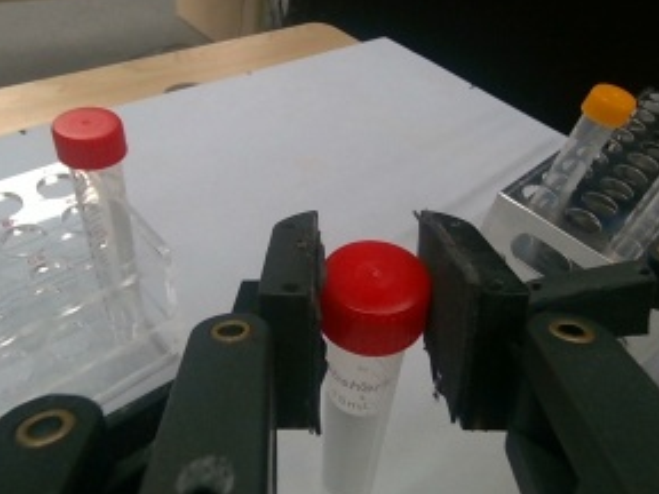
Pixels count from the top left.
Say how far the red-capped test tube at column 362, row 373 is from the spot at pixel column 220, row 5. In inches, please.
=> 81.5 in.
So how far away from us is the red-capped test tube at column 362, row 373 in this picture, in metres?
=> 0.097 m.
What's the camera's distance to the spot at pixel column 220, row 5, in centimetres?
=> 188.6 cm.
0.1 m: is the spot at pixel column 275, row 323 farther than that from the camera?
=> No.
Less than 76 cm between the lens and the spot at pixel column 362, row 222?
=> Yes.
